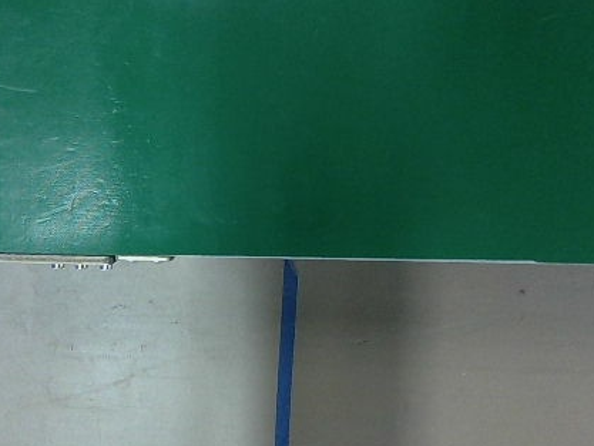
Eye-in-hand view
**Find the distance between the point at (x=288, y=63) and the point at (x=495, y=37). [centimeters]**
I get 11.5 centimetres.

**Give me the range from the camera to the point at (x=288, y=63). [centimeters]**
I'd estimate 37.4 centimetres.

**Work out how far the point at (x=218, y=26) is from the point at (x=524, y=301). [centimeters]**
Just about 27.8 centimetres.

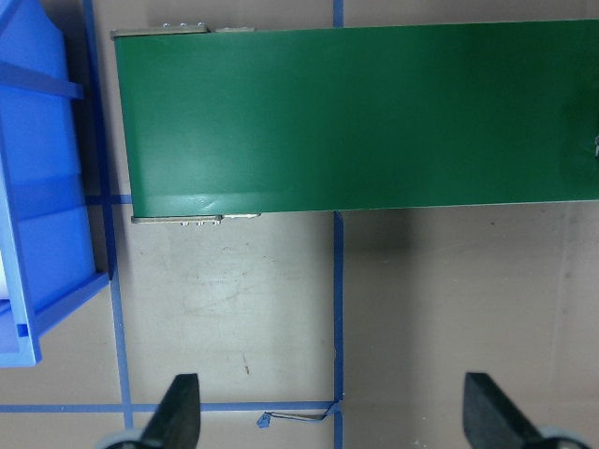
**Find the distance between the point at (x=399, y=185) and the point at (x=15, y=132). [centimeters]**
I get 30.9 centimetres.

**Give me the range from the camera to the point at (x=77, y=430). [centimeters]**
I'd estimate 49.7 centimetres.

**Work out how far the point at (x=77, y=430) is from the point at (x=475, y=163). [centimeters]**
Just about 51.5 centimetres.

